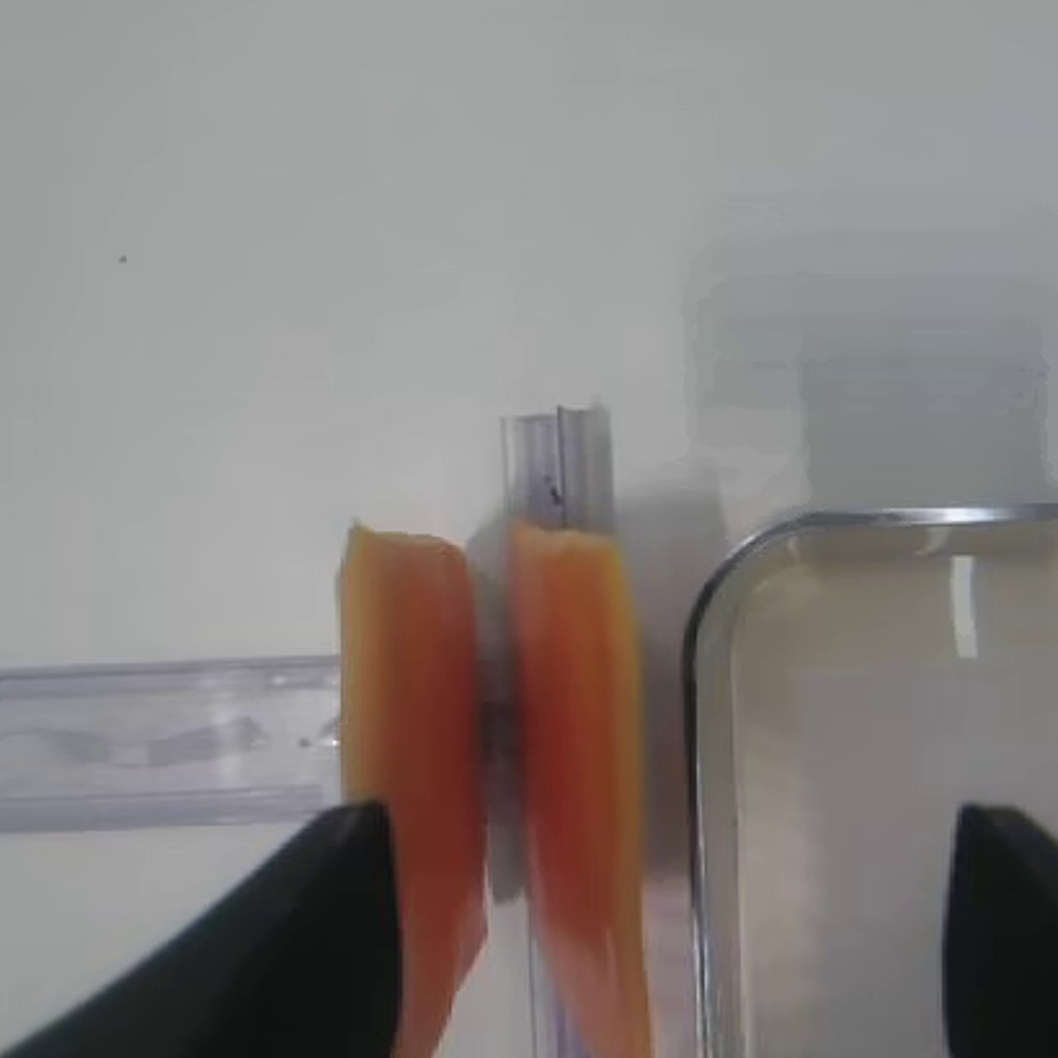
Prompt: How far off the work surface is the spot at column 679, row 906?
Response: 0.0 cm

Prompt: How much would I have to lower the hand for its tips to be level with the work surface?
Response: 15.1 cm

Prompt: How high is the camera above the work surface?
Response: 27.1 cm

